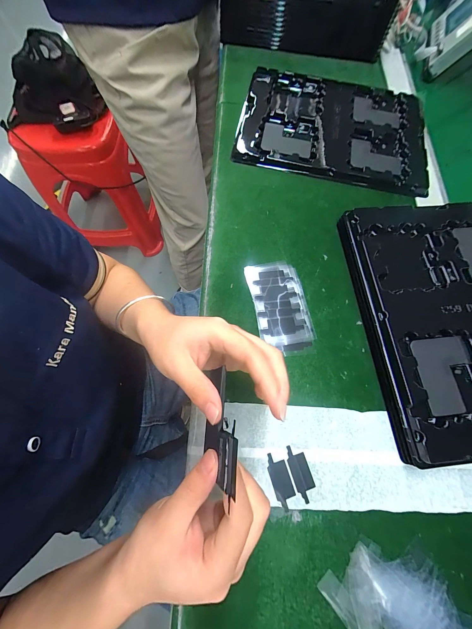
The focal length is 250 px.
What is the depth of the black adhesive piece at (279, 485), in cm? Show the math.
Opposite edges: (269, 453), (287, 511)
Actual span: about 6.0 cm
Apparent span = sqrt((287 - 269)^2 + (511 - 453)^2) = 61 px
Depth = focal length * actual span / apparent span = 250 * 6.0 / 61 = 24.6 cm
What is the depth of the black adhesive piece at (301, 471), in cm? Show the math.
Opposite edges: (288, 445), (308, 503)
Actual span: about 6.0 cm
Apparent span = sqrt((308 - 288)^2 + (503 - 445)^2) = 61 px
Depth = focal length * actual span / apparent span = 250 * 6.0 / 61 = 24.6 cm
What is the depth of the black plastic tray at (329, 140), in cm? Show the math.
Opposite edges: (240, 114), (426, 151)
Actual span: about 30.6 cm
Apparent span = sqrt((426 - 240)^2 + (151 - 114)^2) = 190 px
Depth = focal length * actual span / apparent span = 250 * 30.6 / 190 = 40.3 cm
